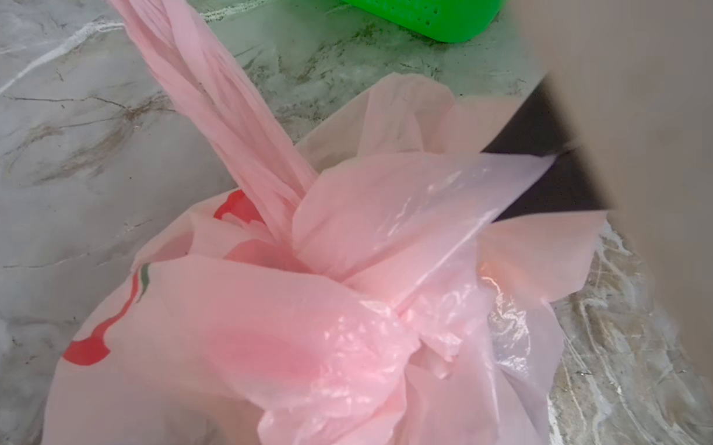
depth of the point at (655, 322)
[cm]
I'd estimate 26.4 cm.
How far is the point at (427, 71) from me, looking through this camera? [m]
It's roughly 0.336 m from the lens.
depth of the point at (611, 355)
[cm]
Somewhere near 25.2 cm.
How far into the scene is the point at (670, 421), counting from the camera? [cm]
The camera is 23.8 cm from the point at (670, 421).
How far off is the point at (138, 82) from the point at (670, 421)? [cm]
Best guess: 41.7 cm.
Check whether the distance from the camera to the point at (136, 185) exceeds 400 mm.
no
